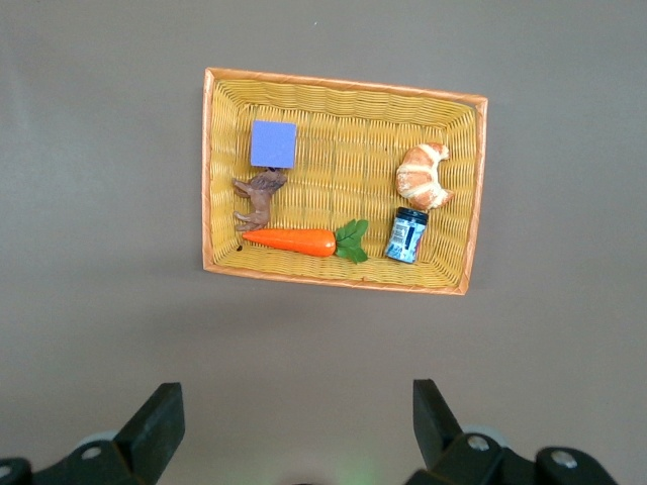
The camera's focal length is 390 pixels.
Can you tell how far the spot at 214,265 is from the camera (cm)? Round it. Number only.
56

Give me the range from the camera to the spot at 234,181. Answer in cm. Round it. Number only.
58

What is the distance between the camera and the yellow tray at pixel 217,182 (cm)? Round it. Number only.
56

